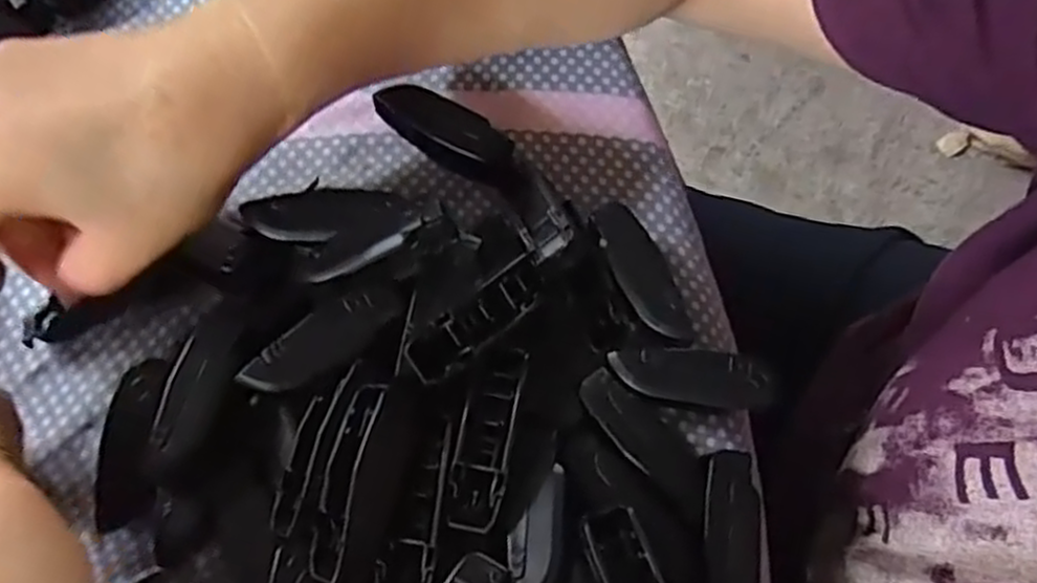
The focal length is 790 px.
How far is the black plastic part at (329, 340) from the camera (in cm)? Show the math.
Edges: (256, 390), (391, 289)
True size ≈ 5.2 cm
Size in pixels = sqrt((391 - 256)^2 + (390 - 289)^2) = 169 px
Depth = focal length * true size / size in pixels = 790 * 5.2 / 169 = 24.3 cm
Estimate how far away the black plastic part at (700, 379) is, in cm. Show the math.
Edges: (608, 363), (773, 388)
True size ≈ 5.5 cm
Size in pixels = sqrt((773 - 608)^2 + (388 - 363)^2) = 167 px
Depth = focal length * true size / size in pixels = 790 * 5.5 / 167 = 26.0 cm
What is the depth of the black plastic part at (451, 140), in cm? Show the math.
Edges: (372, 96), (511, 165)
True size ≈ 5.7 cm
Size in pixels = sqrt((511 - 372)^2 + (165 - 96)^2) = 155 px
Depth = focal length * true size / size in pixels = 790 * 5.7 / 155 = 29.1 cm
